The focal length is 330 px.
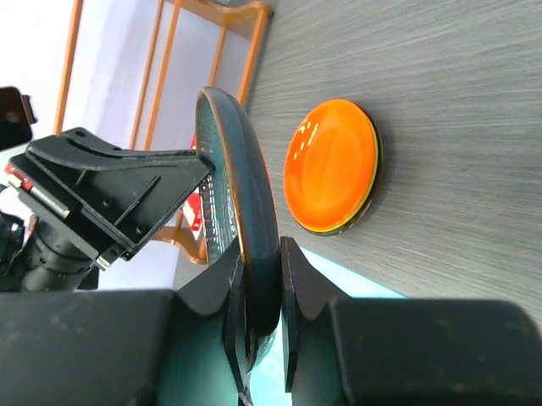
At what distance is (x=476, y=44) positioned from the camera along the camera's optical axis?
28.4 centimetres

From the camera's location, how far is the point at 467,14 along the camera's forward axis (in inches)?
11.54

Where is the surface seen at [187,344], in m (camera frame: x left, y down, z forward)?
(0.012, 0.020, 0.047)

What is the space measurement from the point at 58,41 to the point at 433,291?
76.0 cm

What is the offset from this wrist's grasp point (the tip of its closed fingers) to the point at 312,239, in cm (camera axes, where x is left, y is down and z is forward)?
(-5.4, 3.0, 27.4)

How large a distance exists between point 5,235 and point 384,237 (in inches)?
12.86

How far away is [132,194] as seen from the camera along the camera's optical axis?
0.740ft

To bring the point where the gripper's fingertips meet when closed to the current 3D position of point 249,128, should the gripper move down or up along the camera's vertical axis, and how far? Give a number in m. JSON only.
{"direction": "up", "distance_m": 0.044}

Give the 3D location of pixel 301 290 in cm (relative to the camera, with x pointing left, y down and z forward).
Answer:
(-0.7, 2.2, 8.4)

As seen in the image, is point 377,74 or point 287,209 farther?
point 287,209

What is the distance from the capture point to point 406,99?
33.4 cm

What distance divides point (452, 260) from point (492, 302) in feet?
0.911

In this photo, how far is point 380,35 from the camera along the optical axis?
0.373 metres

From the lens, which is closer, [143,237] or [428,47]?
[143,237]

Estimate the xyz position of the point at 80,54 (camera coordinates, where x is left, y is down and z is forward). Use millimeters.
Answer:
(382, -296, 655)

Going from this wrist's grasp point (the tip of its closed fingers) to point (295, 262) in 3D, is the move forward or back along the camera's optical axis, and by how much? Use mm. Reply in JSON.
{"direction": "back", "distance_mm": 43}

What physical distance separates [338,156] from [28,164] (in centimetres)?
28.4

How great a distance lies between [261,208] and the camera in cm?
10.7

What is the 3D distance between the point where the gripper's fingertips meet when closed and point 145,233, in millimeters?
120

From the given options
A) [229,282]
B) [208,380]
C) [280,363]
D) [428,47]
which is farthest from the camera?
[280,363]

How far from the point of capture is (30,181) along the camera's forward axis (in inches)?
8.10

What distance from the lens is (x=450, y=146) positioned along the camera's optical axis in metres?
0.291

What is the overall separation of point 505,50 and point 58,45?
2.392 feet

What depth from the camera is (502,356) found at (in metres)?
0.030

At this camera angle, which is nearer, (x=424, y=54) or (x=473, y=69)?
(x=473, y=69)

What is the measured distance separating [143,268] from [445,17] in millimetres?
760

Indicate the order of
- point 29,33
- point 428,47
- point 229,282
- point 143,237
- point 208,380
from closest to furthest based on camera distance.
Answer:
point 208,380, point 229,282, point 143,237, point 428,47, point 29,33
